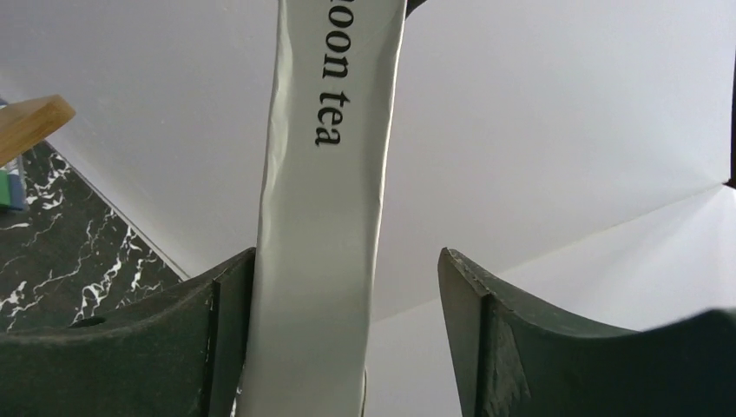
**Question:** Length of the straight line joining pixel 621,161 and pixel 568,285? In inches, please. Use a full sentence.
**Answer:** The real-world distance between pixel 621,161 and pixel 568,285 is approximately 9.7 inches.

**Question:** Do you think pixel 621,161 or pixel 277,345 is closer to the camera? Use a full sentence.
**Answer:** Comparing pixel 621,161 and pixel 277,345, the smaller distance from the camera belongs to pixel 277,345.

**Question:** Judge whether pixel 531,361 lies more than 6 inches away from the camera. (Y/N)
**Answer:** N

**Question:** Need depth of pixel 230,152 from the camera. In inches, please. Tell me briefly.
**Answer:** Pixel 230,152 lies at roughly 22.0 inches from the camera.

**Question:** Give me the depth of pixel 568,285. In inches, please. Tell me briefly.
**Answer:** The photo places pixel 568,285 at a depth of 27.1 inches.

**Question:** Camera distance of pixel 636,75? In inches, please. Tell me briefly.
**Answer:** Pixel 636,75 has a depth from the camera of 23.1 inches.

